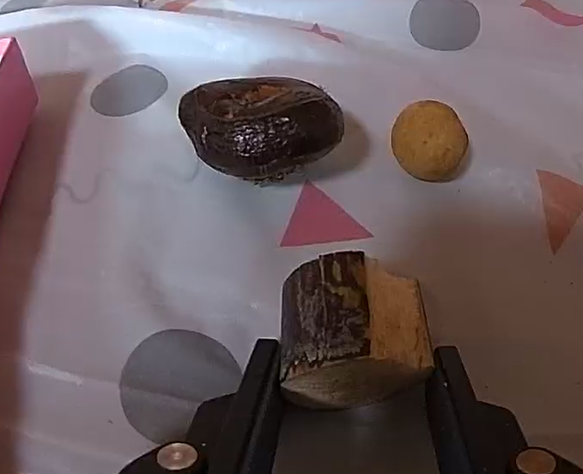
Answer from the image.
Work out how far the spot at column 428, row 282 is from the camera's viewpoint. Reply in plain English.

It's 142 mm away.

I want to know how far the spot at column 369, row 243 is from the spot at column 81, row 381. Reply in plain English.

Best guess: 86 mm.

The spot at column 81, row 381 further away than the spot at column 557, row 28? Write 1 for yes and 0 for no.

0

